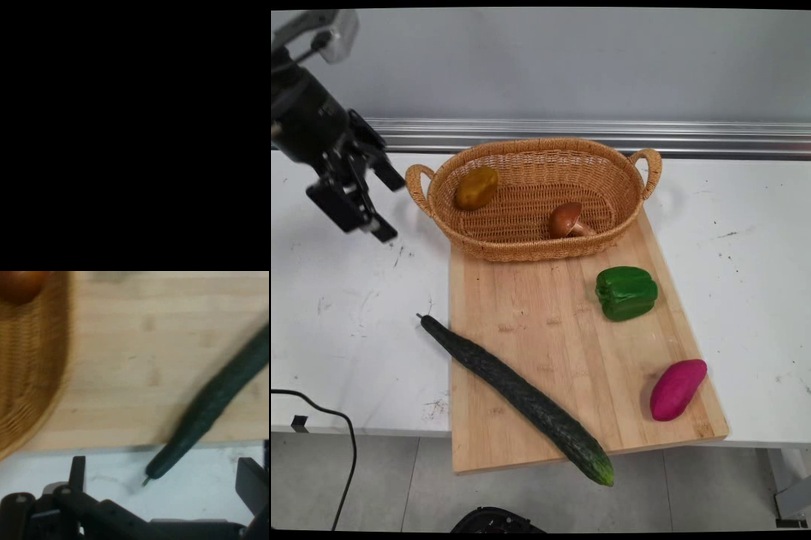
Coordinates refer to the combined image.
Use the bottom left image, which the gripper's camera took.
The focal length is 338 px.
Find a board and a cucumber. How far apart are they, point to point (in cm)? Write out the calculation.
Board: at (147, 355), depth: about 42.2 cm
Cucumber: at (221, 400), depth: about 39.1 cm
Offset in the image plane: about 9.8 cm
Depth offset = 42.2 - 39.1 = 3.1 cm
Total distance = sqrt(offset in the image plane^2 + depth offset^2) = sqrt(9.8^2 + 3.1^2) = 10.3 cm
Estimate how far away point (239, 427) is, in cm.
41.1
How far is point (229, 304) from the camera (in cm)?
44.4
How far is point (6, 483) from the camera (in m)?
0.382
